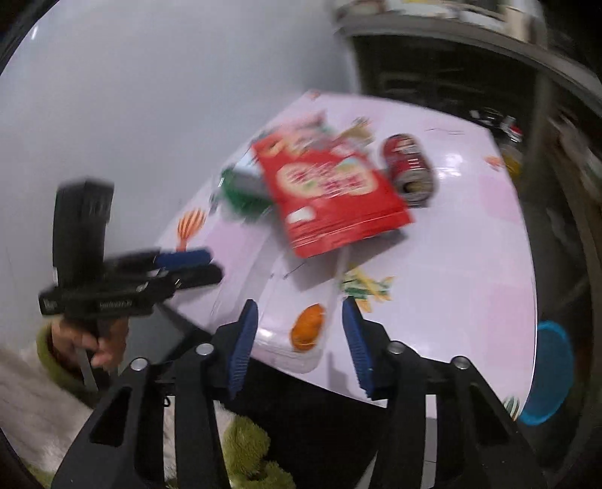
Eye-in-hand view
In terms of distance to the camera, which is greater: pixel (223,72) or pixel (210,383)?
(a) pixel (210,383)
(b) pixel (223,72)
=> b
Straight-line distance, pixel (347,187) to pixel (376,245)?
(a) 0.32 m
(b) 0.65 m
(c) 0.16 m
(d) 0.08 m
=> d
Depth reading at pixel (320,99)?
(a) 0.33 m
(b) 0.09 m
(c) 0.17 m
(d) 0.61 m
=> d
